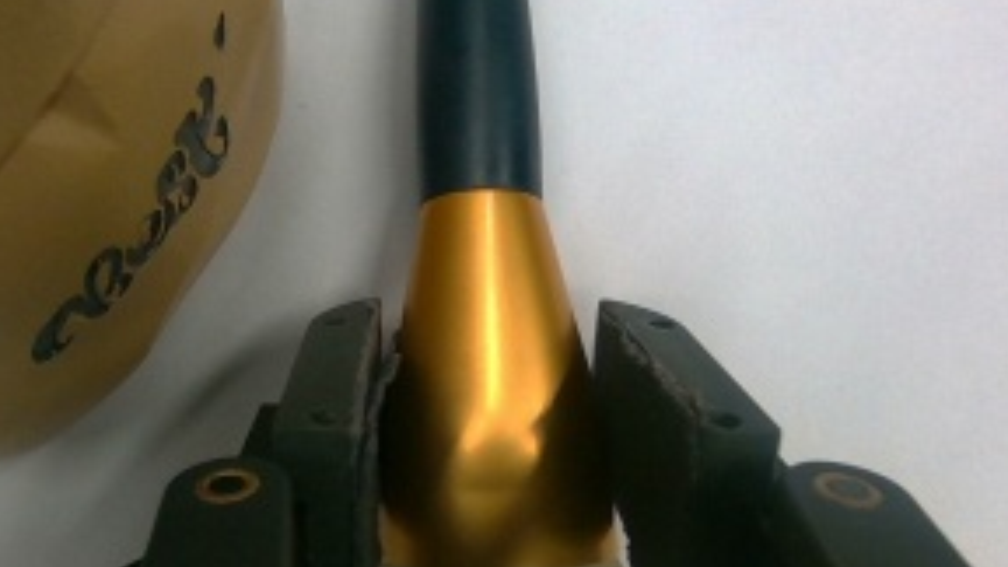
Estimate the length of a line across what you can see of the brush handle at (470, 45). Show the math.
True span: about 1.4 cm
Edge pixels: (419, 48), (531, 43)
Span in pixels = sqrt((531 - 419)^2 + (48 - 43)^2) = 112 px
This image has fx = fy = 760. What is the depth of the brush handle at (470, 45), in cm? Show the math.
Distance from the camera = focal length * true span / span in pixels = 760 * 1.4 / 112 = 9.5 cm
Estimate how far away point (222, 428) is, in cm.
11.2
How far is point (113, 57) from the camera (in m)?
0.06
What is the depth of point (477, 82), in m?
0.09
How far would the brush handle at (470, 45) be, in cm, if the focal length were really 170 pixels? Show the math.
Distance from the camera = focal length * true span / span in pixels = 170 * 1.4 / 112 = 2.1 cm
